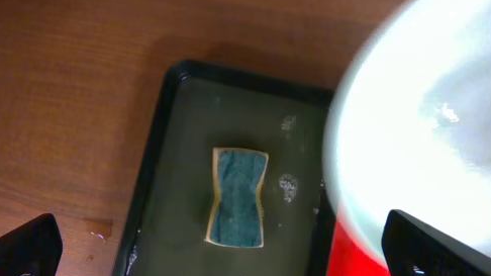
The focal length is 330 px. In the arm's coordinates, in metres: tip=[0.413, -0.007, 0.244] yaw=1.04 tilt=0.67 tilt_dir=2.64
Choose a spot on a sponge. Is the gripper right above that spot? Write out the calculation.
Sponge: at (235, 224)
Going straight down, the gripper lands at: (226, 198)
Gap right in the image ~ 0.009 m
Gap up in the image ~ -0.024 m
Image right, in the arm's axes = (cos(yaw), sin(yaw)) = (cos(1.04), sin(1.04)) = (0.506, 0.862)
Image up, in the arm's axes = (-sin(yaw), cos(yaw)) = (-0.862, 0.506)
Move = gap right * image right + gap up * image up = 0.009 * (0.506, 0.862) + (-0.024) * (-0.862, 0.506) = (0.025, -0.004) m
Target = tip + move = (0.413, -0.007) + (0.025, -0.004) = (0.438, -0.011) m
Distance to move = sqrt(0.025**2 + (-0.004)**2) = 0.025 m
Lined up (within 0.02 m)? 0.025 >= 0.02, so no
